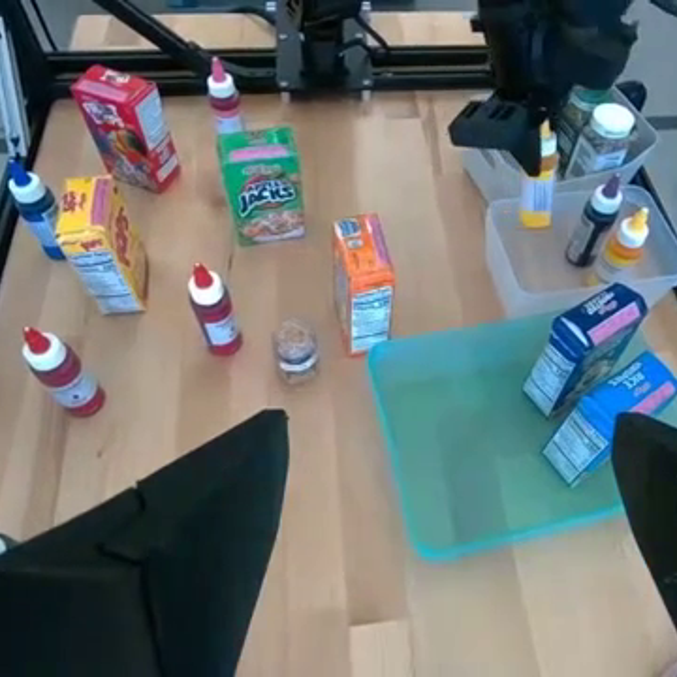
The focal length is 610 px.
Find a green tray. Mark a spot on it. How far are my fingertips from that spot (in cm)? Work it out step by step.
Where the fingertips would meet: pixel (458, 438), depth ≈ 10.9 cm
Green tray: pixel (484, 491), depth ≈ 53.5 cm
Ahead = object depth - fingertip depth = 53.5 - 10.9 = 42.6 cm
Right of the fingertips ≈ 6.4 cm
Down from the fingertips ≈ 11.9 cm
Total distance = √(ahead² + right² + down²) = √(42.6² + 6.4² + 11.9²) = 44.7 cm
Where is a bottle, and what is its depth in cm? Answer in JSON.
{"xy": [53, 360], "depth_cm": 48.0}
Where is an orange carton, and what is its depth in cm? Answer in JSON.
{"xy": [362, 256], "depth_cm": 51.0}
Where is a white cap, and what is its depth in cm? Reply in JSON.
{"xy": [614, 121], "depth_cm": 65.3}
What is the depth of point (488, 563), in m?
0.50
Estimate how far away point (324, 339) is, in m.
0.61
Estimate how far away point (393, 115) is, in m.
0.80
